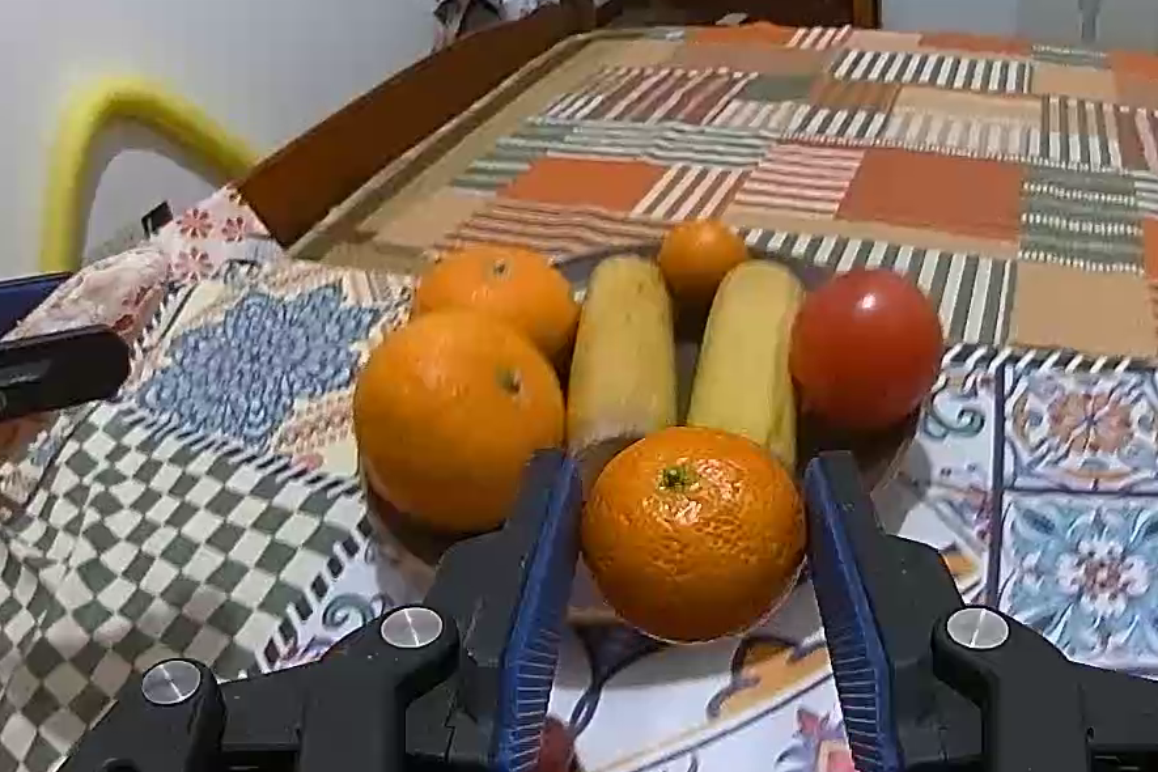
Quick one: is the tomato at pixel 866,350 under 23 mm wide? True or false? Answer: False
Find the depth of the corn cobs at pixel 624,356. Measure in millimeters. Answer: 260 mm
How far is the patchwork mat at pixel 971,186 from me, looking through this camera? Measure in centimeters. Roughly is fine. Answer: 80 cm
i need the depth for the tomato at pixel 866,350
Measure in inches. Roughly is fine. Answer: 9 in
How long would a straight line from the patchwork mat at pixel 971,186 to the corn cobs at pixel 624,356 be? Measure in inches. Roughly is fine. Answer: 25 in
